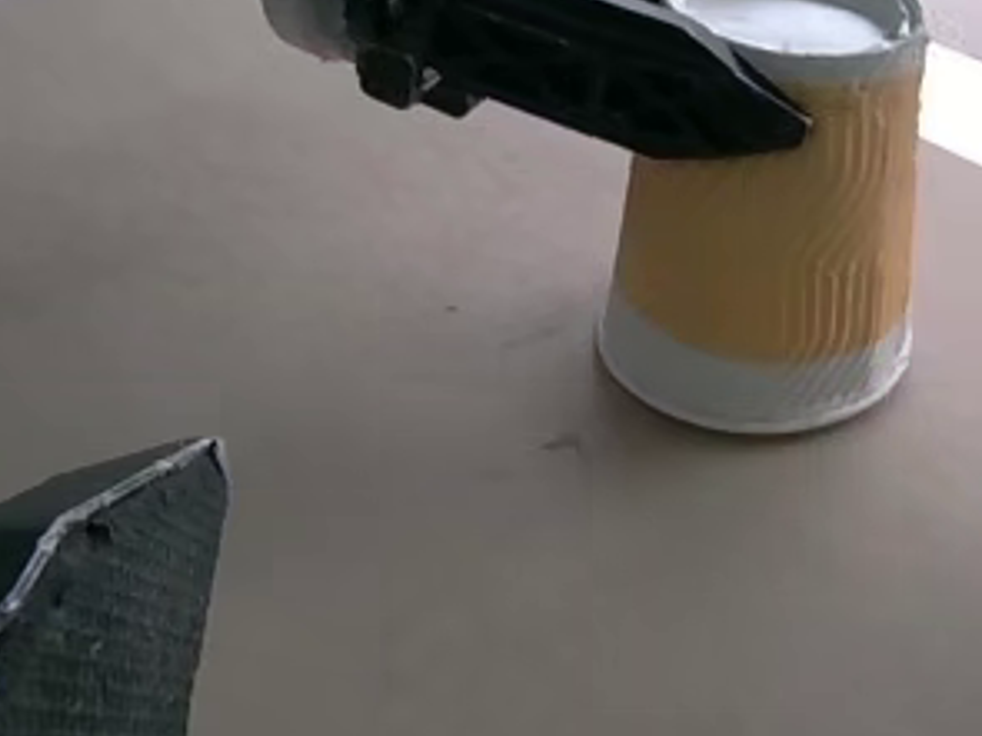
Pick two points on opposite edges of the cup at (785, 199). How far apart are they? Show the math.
Physical size: about 6.0 cm
Edges: (629, 169), (913, 224)
Size in the image = sqrt((913 - 629)^2 + (224 - 169)^2) = 289 px
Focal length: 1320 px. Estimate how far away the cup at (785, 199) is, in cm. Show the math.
Distance from the camera = focal length * physical size / size in the image = 1320 * 6.0 / 289 = 27.4 cm
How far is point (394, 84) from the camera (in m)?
0.271
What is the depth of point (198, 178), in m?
0.353
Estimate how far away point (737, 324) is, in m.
0.275
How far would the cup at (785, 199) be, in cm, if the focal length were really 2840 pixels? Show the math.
Distance from the camera = focal length * physical size / size in the image = 2840 * 6.0 / 289 = 59.0 cm
